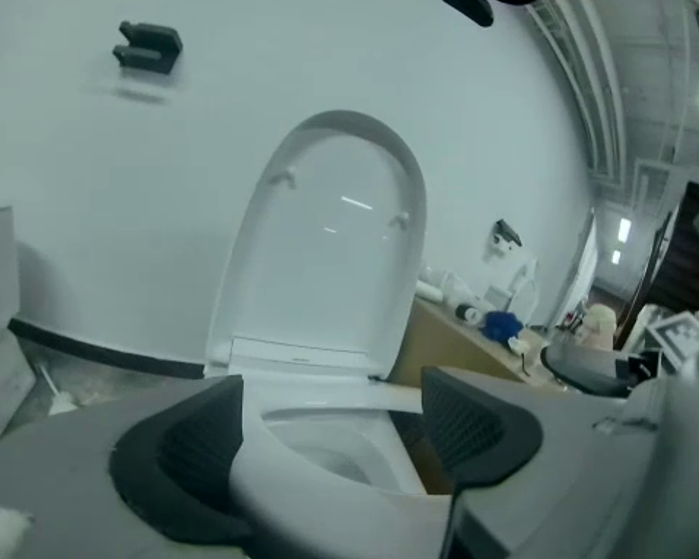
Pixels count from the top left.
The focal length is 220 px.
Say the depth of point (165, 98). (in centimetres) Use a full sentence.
The z-distance from the camera to point (165, 98) is 35 centimetres.
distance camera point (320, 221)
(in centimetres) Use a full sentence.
Seen from the camera, point (320, 221) lies at a depth of 40 centimetres.
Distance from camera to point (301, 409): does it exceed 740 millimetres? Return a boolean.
false
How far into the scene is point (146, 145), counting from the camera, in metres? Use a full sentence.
Point (146, 145) is at a depth of 0.38 metres.
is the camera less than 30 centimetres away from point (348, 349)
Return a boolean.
false
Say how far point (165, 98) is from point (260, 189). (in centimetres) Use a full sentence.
The direct distance between point (165, 98) and point (260, 189) works out to 45 centimetres.
